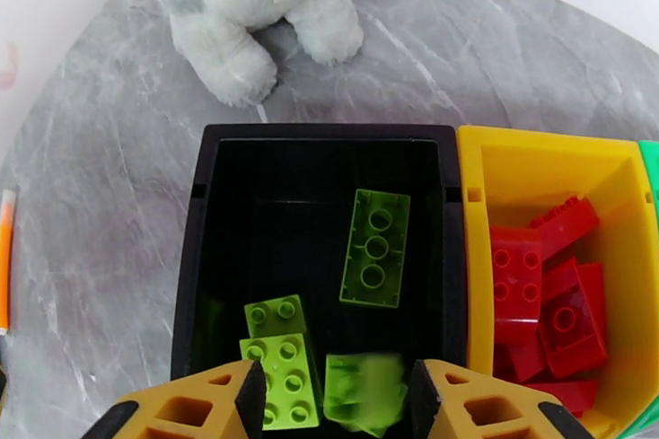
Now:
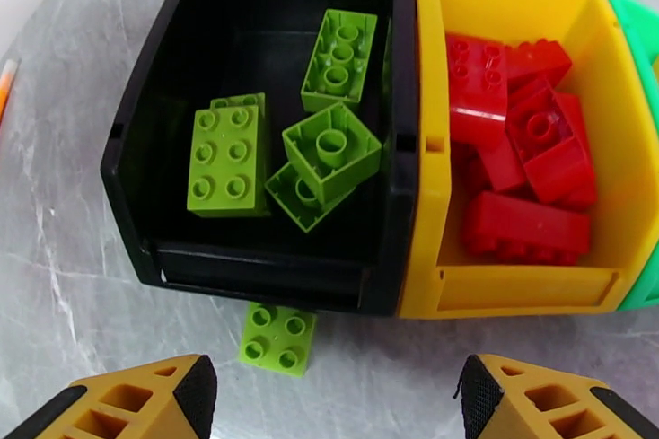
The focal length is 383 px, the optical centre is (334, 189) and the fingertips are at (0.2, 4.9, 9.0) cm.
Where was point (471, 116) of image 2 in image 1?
[508, 323]
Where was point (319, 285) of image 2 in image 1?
out of view
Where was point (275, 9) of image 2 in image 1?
[299, 187]
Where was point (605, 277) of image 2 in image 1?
[605, 428]
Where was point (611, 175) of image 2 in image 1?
[622, 344]
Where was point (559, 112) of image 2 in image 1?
[584, 304]
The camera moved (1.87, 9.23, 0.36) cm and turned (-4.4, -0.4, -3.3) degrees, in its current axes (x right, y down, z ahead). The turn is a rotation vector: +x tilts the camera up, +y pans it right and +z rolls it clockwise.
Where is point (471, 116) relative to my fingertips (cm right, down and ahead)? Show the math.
Match in image 1: (508, 323)
Lens distortion: too large to triangulate
Depth by eye ≈ 16.0 cm
Right of the camera ≈ 6.1 cm
Down from the camera ≈ -3.3 cm
Offset = (right, down, depth) − fingertips = (6.1, -3.3, 16.0) − (0.2, 4.9, 9.0) = (5.9, -8.2, 7.0) cm
Between the fingers? no
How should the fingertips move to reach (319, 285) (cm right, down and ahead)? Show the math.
Match in image 1: out of view, so can't triangulate
Depth by eye ≈ 14.9 cm
Right of the camera = (x − centre x) × depth ÷ focal length = (319 − 334) × 14.9 ÷ 383 = -0.6 cm
Down from the camera = (y − centre y) × depth ÷ focal length = (285 − 189) × 14.9 ÷ 383 = 3.7 cm
Offset = (right, down, depth) − fingertips = (-0.6, 3.7, 14.9) − (0.2, 4.9, 9.0) = (-0.8, -1.2, 5.9) cm
Between the fingers? no
